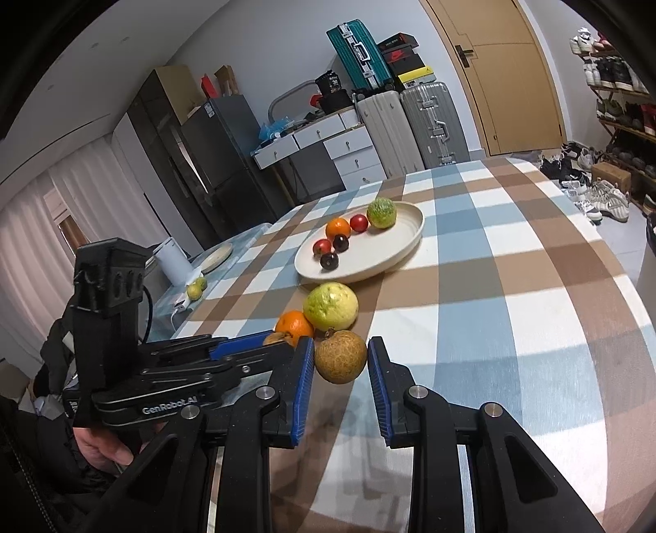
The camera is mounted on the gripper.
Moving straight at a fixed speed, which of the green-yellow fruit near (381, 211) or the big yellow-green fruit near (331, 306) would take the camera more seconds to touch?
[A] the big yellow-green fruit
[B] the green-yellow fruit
[B] the green-yellow fruit
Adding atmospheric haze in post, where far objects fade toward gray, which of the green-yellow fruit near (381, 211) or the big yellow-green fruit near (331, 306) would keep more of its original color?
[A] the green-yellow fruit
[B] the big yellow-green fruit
[B] the big yellow-green fruit
